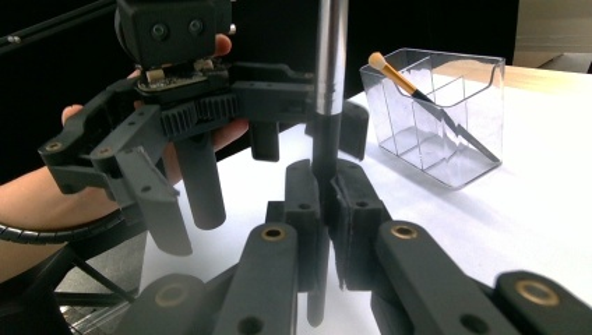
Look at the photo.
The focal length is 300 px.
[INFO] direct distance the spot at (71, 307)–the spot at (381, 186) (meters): 1.581
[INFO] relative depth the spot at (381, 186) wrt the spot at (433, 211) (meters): 0.049
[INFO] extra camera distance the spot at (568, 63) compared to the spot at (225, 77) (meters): 1.297
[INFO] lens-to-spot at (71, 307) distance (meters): 1.316
